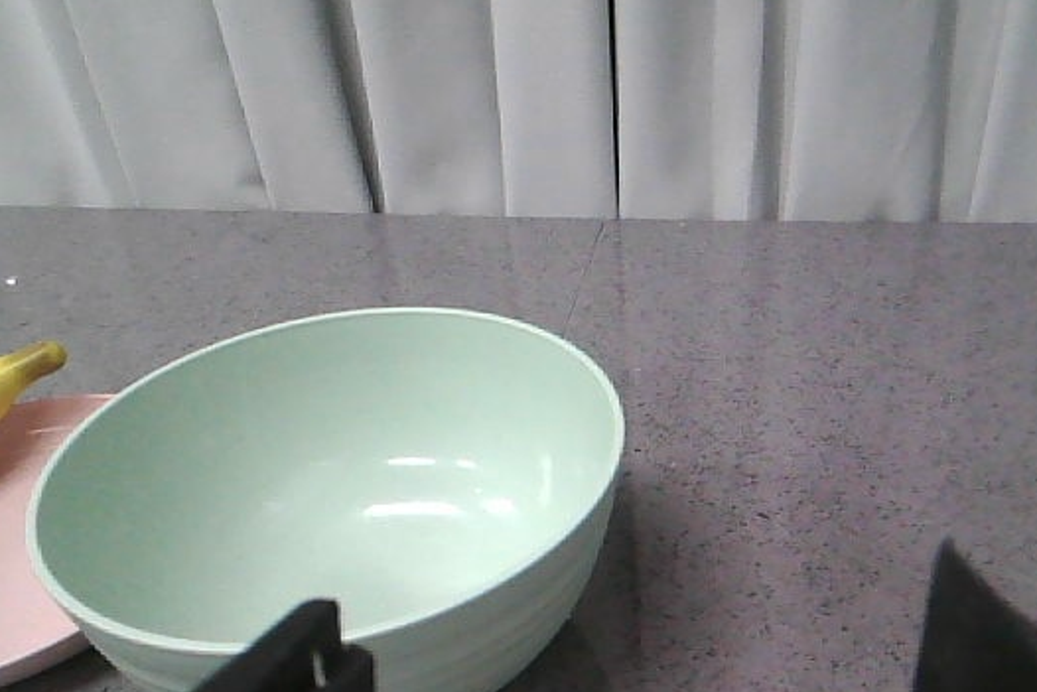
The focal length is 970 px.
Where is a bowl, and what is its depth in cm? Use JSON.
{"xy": [409, 466], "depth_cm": 43.5}
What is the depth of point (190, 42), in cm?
72.6
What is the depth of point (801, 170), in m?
0.72
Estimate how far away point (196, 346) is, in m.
0.60
